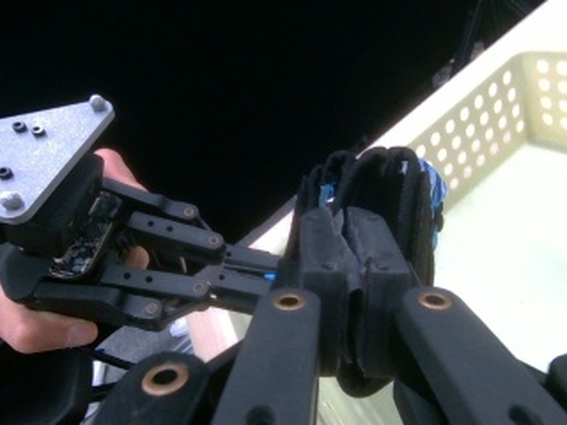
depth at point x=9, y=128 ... 5.9 in
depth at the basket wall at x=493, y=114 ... 11.5 in
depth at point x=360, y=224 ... 3.8 in
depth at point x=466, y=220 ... 11.8 in
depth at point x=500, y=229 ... 11.0 in
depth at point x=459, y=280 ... 10.6 in
